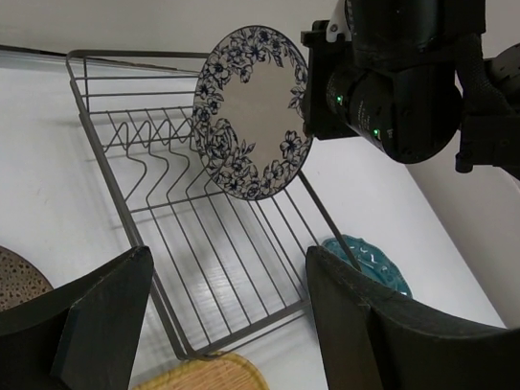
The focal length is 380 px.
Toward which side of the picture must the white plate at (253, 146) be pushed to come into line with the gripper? left
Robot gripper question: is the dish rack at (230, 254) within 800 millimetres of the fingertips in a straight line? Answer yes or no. yes
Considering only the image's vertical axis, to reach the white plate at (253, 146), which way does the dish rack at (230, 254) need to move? up
